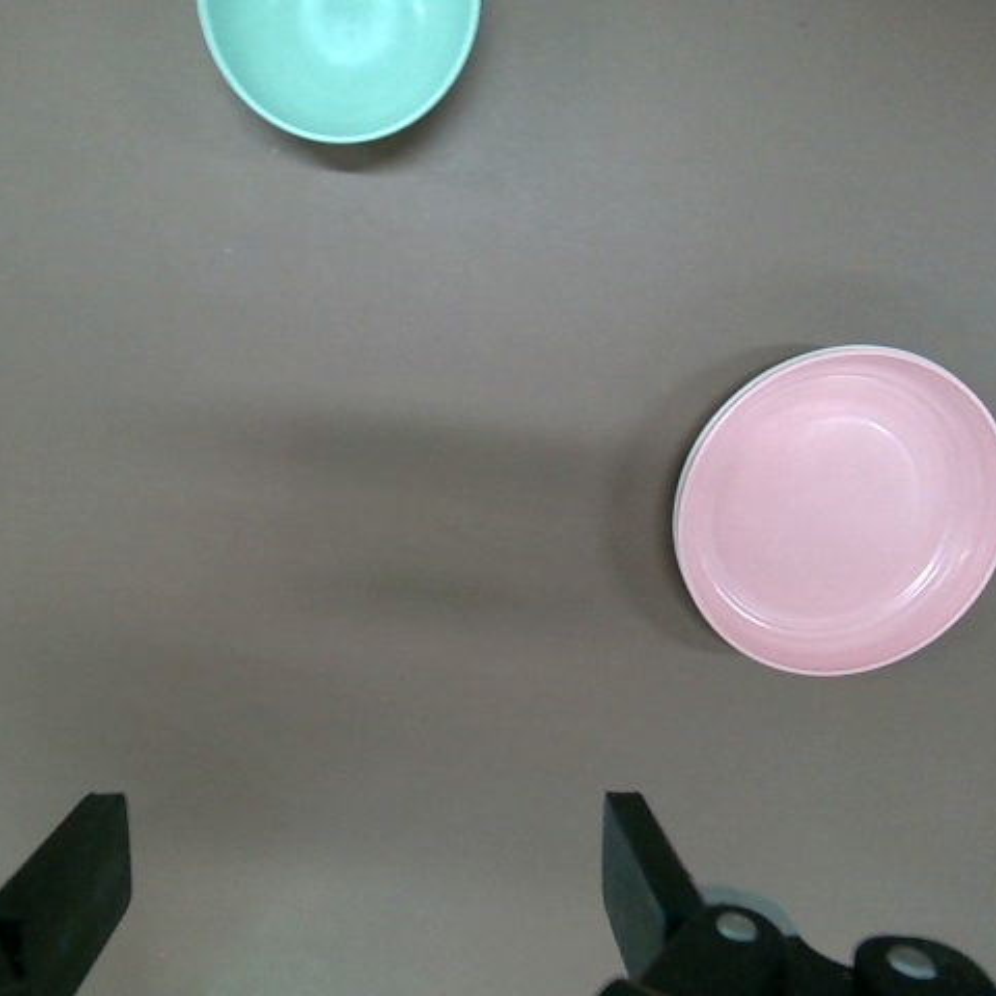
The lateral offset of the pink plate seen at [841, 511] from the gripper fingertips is 27 cm to the right.
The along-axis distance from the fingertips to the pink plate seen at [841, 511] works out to 33 cm.
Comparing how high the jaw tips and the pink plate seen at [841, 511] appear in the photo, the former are lower.
